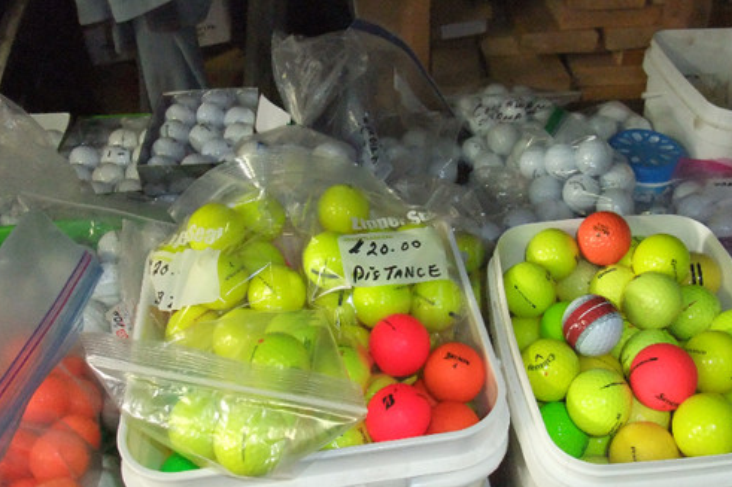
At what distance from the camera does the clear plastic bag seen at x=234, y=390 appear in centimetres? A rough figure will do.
Roughly 54 centimetres
